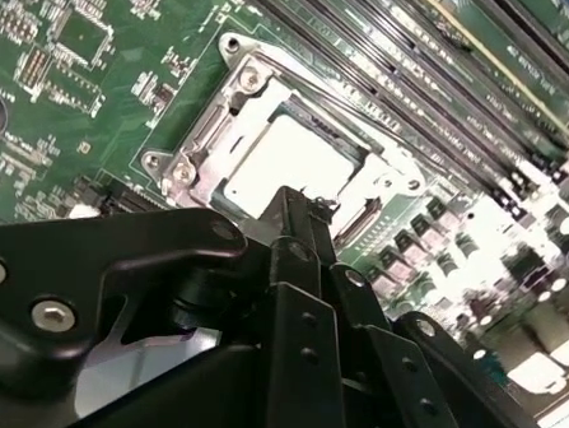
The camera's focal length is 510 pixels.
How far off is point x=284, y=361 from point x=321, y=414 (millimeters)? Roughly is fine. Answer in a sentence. I get 11 mm.
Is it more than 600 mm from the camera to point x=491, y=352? No
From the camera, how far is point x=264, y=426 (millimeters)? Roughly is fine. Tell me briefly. 65 mm, roughly.
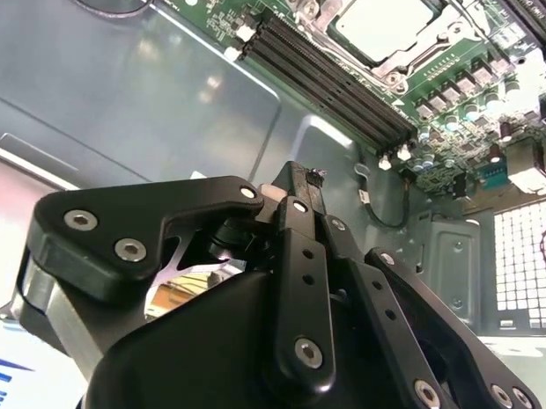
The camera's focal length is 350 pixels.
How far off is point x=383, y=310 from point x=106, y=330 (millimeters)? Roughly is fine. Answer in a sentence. I get 61 mm.
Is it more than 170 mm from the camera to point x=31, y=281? No
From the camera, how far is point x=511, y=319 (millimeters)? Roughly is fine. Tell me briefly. 217 mm, roughly.
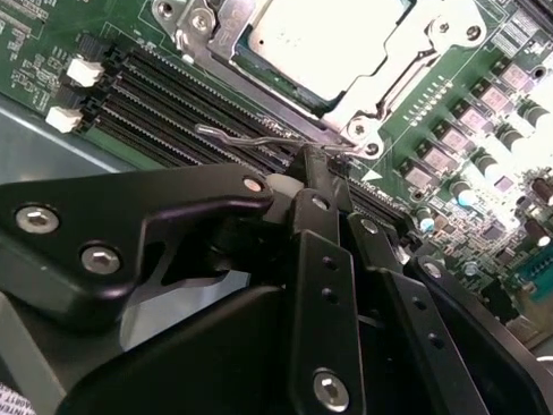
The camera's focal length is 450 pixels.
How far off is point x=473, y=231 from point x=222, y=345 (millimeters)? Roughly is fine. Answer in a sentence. I get 168 mm.
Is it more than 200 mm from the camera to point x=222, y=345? No
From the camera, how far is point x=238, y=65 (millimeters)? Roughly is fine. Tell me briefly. 162 mm, roughly.
